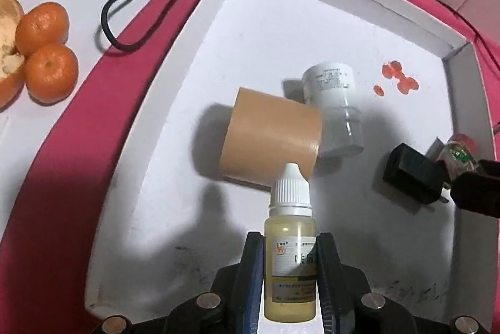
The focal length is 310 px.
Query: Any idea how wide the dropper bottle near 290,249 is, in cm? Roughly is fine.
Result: 2 cm
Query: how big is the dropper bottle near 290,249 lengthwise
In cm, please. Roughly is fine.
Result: 6 cm
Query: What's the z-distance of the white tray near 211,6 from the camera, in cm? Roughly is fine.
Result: 21 cm
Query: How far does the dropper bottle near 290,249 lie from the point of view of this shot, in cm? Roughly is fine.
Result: 11 cm
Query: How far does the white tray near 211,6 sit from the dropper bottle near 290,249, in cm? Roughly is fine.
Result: 19 cm
